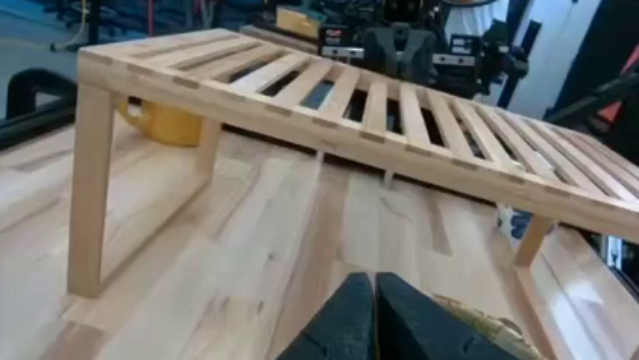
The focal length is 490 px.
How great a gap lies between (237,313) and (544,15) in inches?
215.71

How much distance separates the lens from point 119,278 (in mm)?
379

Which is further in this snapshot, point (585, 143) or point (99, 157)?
point (585, 143)

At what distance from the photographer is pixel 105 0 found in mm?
5049

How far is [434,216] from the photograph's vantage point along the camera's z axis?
26.41 inches

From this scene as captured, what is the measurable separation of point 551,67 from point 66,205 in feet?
17.470

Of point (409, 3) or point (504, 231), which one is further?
point (504, 231)

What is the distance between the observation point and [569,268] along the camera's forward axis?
628 millimetres

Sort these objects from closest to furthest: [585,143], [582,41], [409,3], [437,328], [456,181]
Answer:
1. [437,328]
2. [456,181]
3. [585,143]
4. [409,3]
5. [582,41]

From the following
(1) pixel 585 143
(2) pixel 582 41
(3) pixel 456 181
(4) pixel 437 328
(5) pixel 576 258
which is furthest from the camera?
(2) pixel 582 41

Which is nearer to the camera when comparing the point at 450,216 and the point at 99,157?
the point at 99,157

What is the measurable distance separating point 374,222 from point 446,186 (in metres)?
0.314

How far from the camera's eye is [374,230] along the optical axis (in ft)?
1.915

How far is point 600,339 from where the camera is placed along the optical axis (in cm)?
47.6

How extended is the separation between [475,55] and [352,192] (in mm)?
235

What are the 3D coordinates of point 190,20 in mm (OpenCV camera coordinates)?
(-1294, -1593, 5043)

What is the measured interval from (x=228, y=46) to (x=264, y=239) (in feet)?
0.618

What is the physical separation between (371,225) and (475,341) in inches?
20.56

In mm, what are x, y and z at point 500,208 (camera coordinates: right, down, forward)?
(284, 46, 767)

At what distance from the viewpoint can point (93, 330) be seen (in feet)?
1.052

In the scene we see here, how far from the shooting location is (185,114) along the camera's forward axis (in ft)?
2.145

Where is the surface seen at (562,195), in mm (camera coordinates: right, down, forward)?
(144, 9, 289)

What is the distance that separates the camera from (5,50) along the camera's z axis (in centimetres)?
415.0
